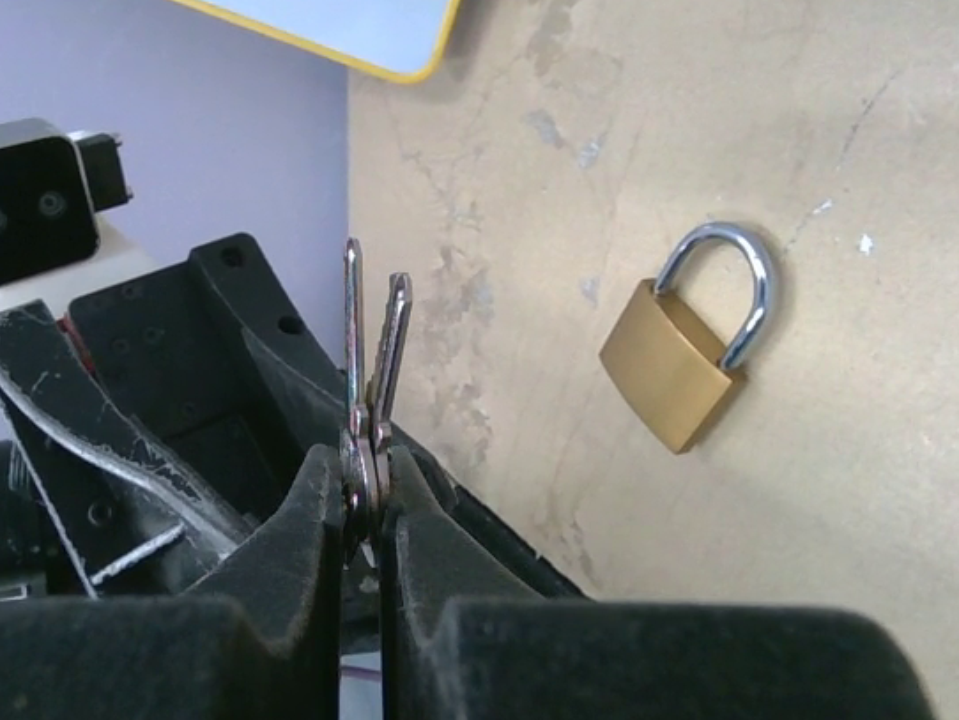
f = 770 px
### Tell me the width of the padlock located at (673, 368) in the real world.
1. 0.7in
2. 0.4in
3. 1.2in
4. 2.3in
4

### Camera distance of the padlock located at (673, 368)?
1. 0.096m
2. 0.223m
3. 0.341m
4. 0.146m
3

